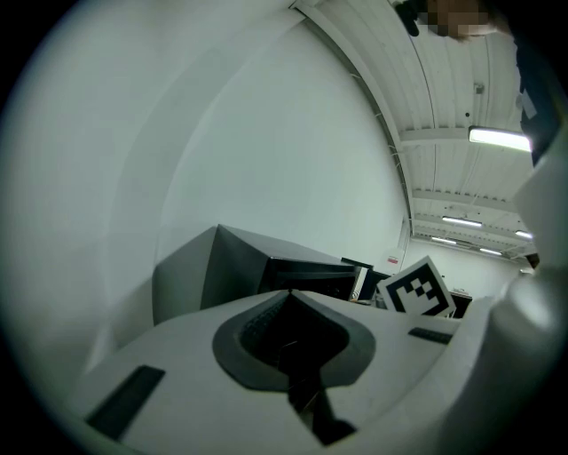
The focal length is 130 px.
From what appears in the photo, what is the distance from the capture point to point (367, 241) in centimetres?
131.6

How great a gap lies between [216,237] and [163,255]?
0.621 ft

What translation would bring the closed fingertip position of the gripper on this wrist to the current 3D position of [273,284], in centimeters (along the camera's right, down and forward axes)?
(-2.6, 3.1, 7.2)

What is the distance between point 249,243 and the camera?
228mm

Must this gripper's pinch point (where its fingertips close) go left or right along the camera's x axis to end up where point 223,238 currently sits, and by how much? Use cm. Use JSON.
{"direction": "left", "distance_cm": 18.3}

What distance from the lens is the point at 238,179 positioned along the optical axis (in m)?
0.46

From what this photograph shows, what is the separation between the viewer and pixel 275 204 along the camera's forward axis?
1.878ft

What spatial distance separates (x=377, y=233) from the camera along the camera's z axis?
4.923 feet

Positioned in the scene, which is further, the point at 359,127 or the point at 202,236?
the point at 359,127

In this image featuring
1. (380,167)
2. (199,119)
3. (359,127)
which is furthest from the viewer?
(380,167)

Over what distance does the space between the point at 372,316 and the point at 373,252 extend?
1825mm

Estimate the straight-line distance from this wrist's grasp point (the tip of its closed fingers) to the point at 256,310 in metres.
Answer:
0.05

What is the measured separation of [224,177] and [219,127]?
181 millimetres

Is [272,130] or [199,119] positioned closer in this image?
[199,119]

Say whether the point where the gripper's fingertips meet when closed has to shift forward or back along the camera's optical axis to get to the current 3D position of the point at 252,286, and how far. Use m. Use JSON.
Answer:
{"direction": "forward", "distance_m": 0.072}

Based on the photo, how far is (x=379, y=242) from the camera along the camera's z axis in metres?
1.62

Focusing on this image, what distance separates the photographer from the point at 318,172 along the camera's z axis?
2.299 ft

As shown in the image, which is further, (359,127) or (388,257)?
(388,257)

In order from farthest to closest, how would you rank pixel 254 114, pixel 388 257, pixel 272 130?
pixel 388 257 → pixel 272 130 → pixel 254 114

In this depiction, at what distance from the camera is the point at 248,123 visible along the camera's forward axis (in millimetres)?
433

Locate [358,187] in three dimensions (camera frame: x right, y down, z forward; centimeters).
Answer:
(59.1, -32.5, 100.8)

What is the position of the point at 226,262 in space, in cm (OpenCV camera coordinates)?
(-13.6, 8.2, 28.3)

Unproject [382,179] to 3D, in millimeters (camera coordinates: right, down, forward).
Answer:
(1167, -568, 1389)

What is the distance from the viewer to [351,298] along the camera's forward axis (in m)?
0.39

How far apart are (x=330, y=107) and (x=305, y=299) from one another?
42.17 inches

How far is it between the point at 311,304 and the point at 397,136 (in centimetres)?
227.9

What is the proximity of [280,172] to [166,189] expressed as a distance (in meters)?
0.43
